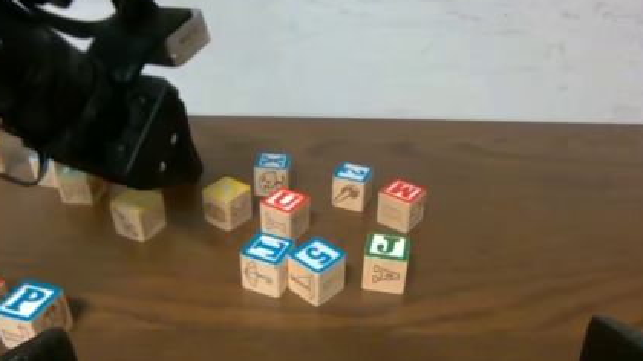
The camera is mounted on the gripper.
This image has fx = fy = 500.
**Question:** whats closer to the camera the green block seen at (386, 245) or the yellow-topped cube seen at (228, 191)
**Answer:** The green block.

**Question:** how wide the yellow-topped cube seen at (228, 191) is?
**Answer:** Approx. 38mm.

